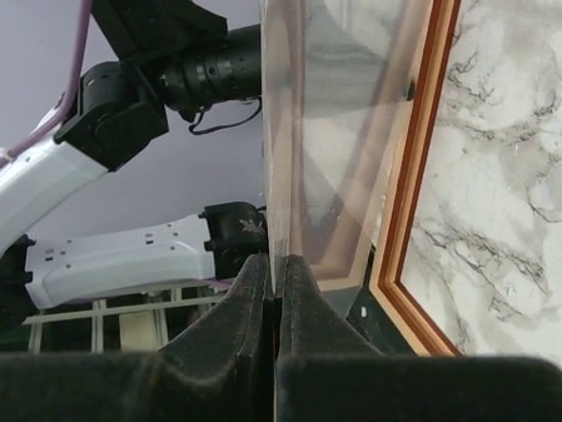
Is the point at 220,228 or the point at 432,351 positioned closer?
the point at 432,351

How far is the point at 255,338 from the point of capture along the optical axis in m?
0.084

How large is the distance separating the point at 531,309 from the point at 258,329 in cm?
27.6

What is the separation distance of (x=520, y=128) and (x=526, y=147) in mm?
13

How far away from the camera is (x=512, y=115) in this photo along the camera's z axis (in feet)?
1.009

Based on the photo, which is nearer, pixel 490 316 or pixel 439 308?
pixel 490 316

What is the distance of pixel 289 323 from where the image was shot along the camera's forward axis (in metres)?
0.090

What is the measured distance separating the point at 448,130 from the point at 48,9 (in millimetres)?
568

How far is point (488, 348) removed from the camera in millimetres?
347

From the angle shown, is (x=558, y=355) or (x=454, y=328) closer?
(x=558, y=355)

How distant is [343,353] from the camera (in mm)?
76

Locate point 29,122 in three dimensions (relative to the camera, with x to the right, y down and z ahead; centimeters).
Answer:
(-37.1, -13.1, 73.2)

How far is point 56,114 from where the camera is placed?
1.342 feet

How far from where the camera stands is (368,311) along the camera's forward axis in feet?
1.696

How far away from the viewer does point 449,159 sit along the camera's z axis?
0.373 m

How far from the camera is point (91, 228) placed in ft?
2.820

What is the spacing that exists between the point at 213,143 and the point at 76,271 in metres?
0.378

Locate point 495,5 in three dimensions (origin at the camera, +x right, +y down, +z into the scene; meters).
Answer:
(0.142, -0.136, 0.314)

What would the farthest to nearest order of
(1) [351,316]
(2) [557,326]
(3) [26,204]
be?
(1) [351,316] > (3) [26,204] > (2) [557,326]

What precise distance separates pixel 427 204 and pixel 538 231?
4.69 inches

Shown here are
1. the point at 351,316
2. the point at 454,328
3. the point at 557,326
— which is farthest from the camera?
the point at 351,316

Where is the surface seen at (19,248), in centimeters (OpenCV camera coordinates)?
(-27.1, 3.9, 51.9)

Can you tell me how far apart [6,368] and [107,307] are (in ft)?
10.206
